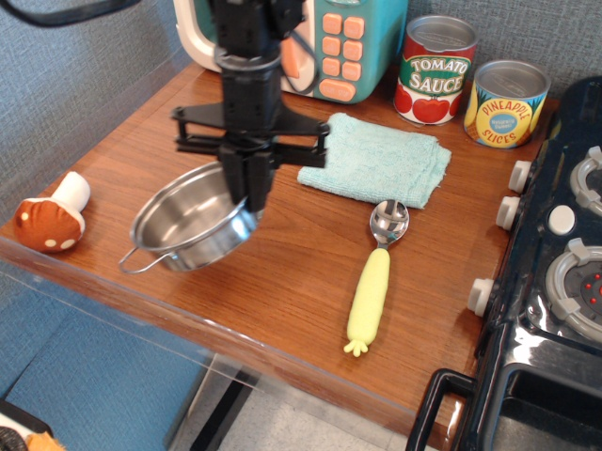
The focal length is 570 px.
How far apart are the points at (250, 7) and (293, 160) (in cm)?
10.3
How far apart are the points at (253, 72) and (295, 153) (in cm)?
6.6
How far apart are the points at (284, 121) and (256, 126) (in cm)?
2.0
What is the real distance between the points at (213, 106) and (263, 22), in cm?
8.0
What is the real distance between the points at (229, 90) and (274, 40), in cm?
3.9
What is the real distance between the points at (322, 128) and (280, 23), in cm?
7.1
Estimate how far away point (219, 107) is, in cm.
37.2
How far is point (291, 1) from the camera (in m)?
0.317
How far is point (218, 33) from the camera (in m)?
0.321
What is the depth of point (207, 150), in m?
0.380
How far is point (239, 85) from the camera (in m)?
0.336
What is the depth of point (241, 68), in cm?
31.9
